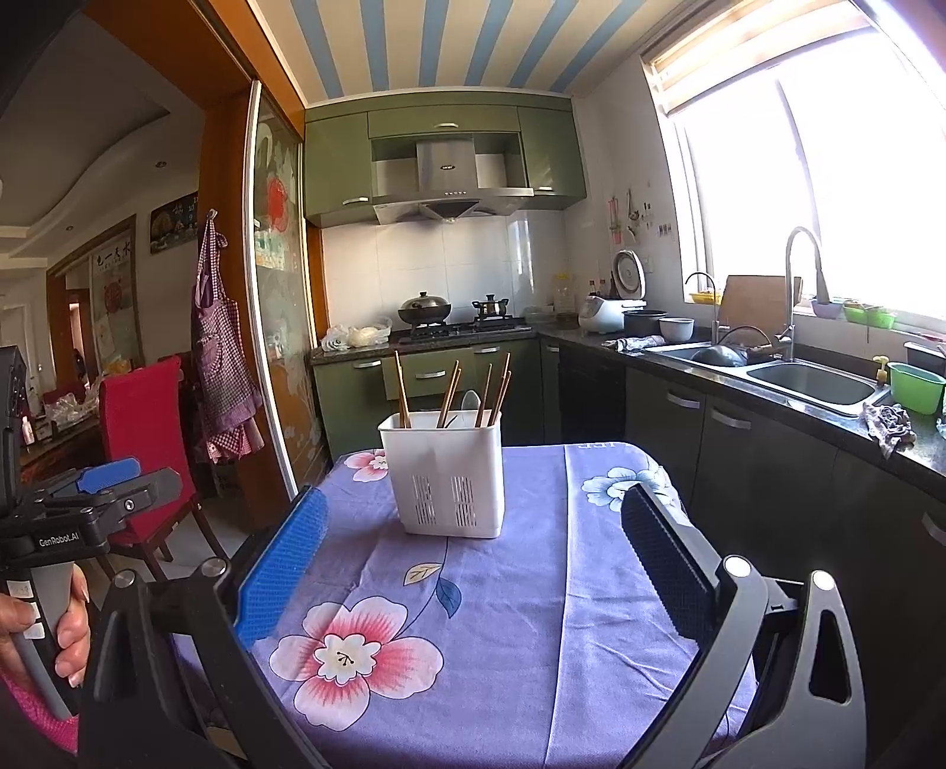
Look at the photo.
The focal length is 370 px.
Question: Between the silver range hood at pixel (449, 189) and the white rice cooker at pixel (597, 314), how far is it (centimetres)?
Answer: Just about 107.6 centimetres.

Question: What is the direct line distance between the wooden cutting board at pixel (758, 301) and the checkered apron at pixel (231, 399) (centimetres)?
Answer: ~204.8 centimetres

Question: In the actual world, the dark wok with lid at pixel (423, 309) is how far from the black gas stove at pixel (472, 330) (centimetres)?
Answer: Estimated: 30.9 centimetres.

